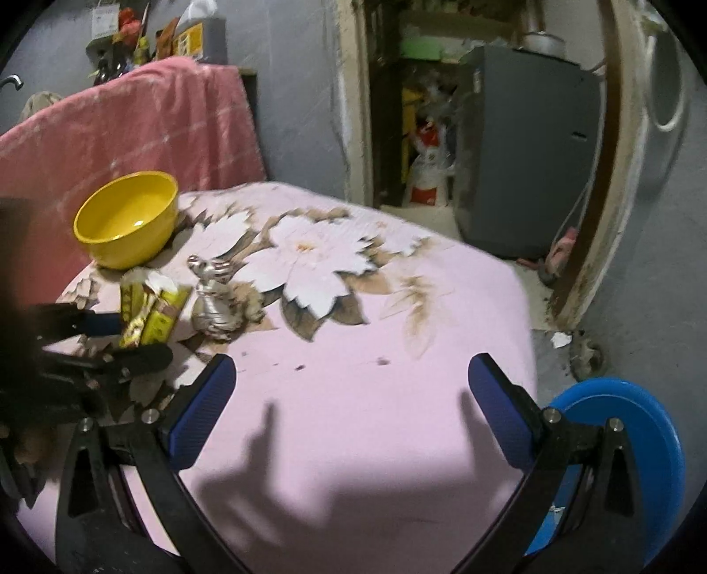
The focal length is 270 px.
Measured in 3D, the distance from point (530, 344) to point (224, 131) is 57.2 centimetres.
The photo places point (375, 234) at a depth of 23.4 centimetres.
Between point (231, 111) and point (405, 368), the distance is 54.9 centimetres.
